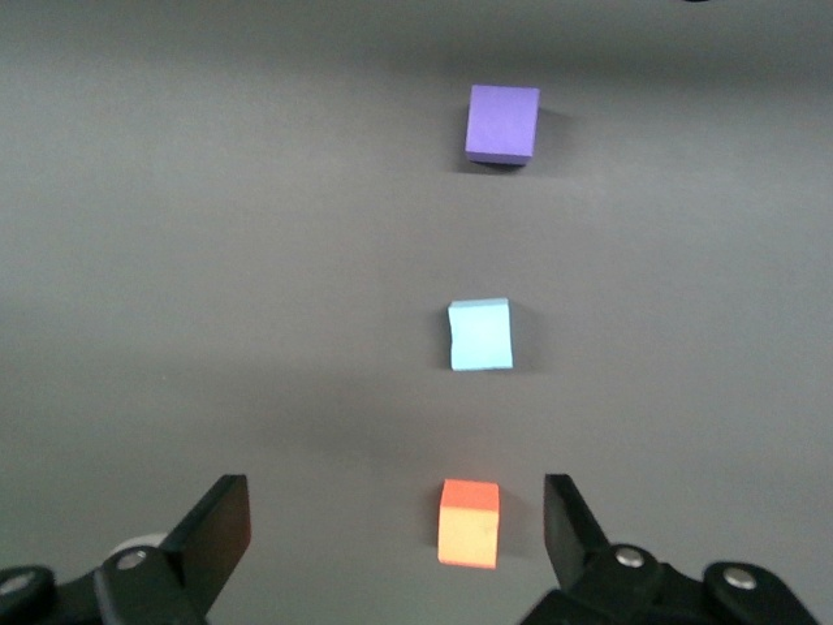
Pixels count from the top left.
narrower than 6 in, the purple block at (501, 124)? yes
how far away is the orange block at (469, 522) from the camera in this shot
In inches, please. about 20.9 in
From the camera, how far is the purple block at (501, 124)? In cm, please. about 47.2 cm
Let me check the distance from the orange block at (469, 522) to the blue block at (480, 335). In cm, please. about 19.9 cm
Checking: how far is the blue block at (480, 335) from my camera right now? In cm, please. about 51.8 cm
